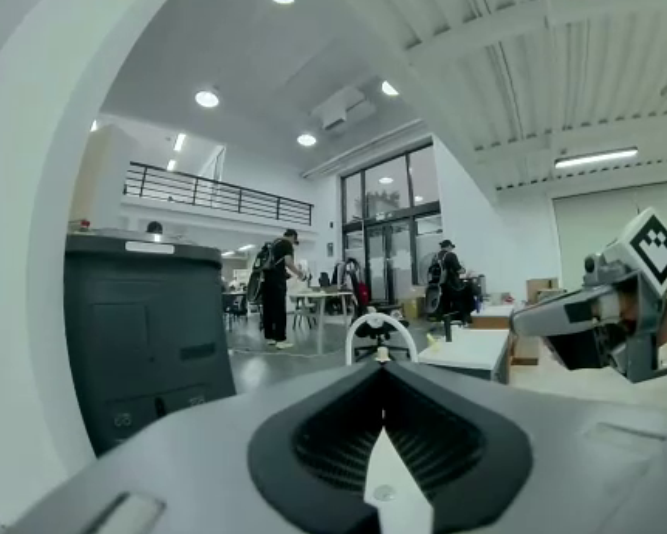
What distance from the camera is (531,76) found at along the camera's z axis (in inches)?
46.38

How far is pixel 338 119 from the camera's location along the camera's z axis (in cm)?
472.2

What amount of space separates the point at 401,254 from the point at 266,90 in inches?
192.89

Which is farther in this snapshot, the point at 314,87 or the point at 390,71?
the point at 314,87

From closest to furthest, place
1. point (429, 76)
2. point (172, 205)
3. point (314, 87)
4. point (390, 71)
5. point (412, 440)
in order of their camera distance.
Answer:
point (412, 440), point (390, 71), point (429, 76), point (314, 87), point (172, 205)

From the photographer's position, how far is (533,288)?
129.45 inches

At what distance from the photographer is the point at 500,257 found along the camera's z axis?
12.342 feet

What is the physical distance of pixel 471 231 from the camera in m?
4.141

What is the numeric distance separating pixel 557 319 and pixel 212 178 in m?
6.965

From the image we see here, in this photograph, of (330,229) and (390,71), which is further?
(330,229)

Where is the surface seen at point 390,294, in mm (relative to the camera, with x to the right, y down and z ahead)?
(1453, 734, 5849)

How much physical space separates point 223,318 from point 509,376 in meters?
2.811

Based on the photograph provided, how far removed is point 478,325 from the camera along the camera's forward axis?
84.39 inches

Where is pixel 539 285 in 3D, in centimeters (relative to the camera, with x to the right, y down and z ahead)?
(372.3, 40.9, 322.5)

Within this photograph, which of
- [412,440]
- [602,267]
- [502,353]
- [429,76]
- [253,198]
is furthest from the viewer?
[253,198]

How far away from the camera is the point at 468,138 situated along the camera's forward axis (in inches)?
89.38

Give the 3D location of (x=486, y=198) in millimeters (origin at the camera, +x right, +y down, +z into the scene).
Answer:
(2824, -1280, 3609)

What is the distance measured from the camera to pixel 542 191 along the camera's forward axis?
321.6 centimetres

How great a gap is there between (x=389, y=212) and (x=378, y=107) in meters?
2.651

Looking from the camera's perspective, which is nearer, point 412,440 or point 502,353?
point 412,440

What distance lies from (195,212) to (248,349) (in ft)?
12.716

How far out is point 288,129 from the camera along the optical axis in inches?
217.96

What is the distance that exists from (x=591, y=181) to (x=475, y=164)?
2.882 metres
